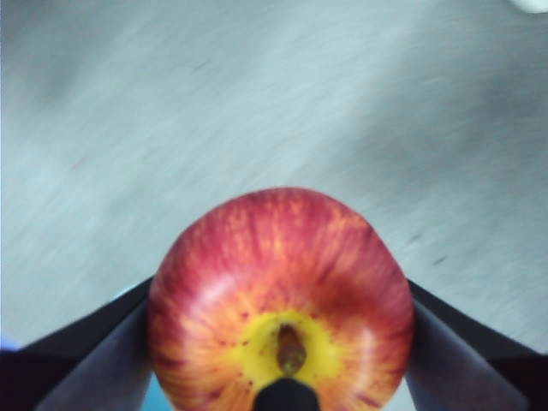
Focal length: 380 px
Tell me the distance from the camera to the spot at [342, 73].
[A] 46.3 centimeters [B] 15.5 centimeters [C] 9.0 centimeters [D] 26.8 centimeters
[D] 26.8 centimeters
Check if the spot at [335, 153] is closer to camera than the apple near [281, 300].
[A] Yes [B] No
[B] No
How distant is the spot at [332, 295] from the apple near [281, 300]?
1.1 centimeters
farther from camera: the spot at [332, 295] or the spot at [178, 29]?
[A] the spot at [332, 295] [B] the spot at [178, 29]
[B] the spot at [178, 29]
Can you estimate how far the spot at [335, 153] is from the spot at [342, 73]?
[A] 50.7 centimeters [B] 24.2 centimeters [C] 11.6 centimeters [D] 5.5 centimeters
[D] 5.5 centimeters
